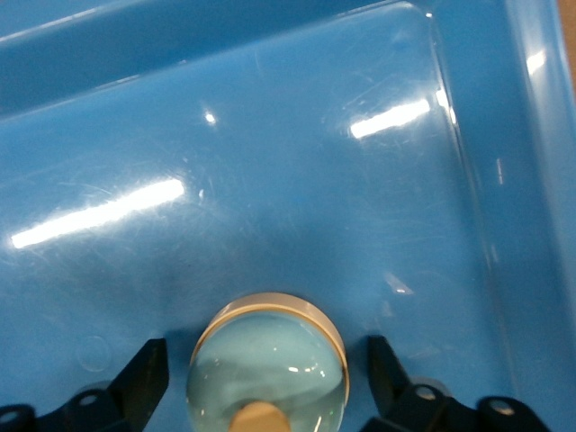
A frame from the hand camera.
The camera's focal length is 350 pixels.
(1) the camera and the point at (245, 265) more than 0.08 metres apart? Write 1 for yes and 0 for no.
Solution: 1
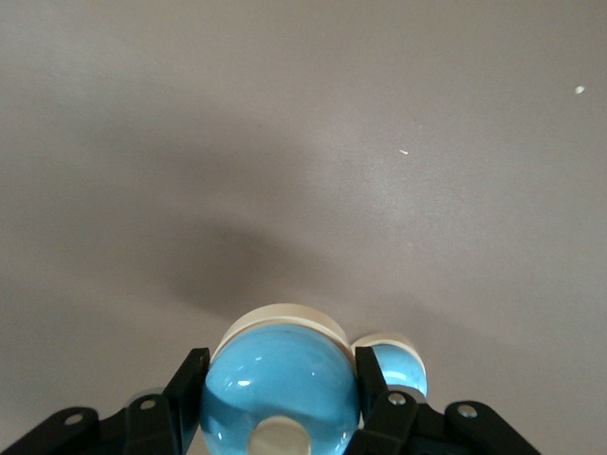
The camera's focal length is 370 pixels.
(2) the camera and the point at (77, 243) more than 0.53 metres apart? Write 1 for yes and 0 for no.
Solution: 0
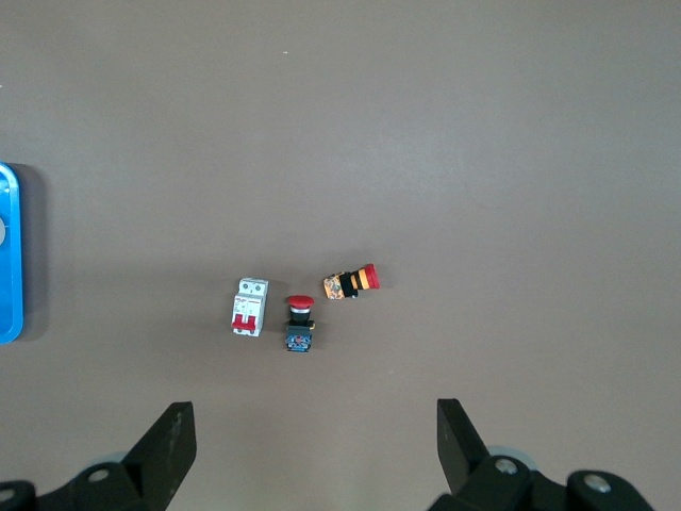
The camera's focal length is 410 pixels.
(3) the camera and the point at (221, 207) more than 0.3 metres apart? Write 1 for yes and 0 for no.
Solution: 1
